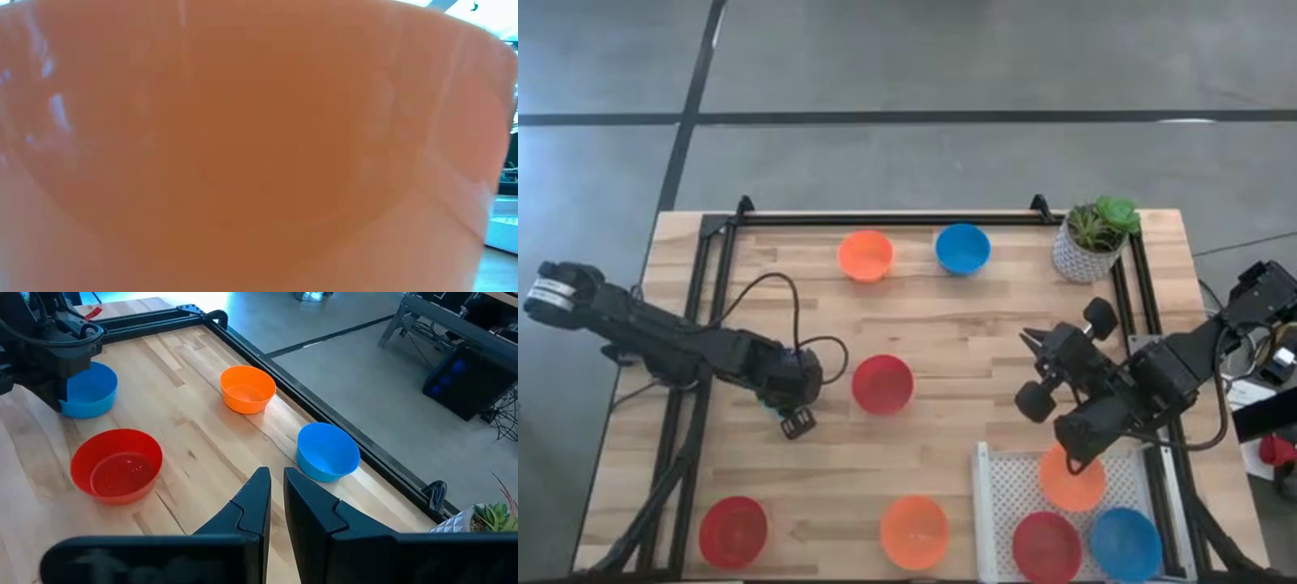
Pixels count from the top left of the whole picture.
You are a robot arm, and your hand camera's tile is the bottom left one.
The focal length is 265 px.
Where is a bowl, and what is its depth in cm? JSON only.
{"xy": [89, 391], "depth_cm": 49.8}
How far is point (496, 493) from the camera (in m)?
1.831
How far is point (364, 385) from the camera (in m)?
2.338
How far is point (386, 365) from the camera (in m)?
2.666
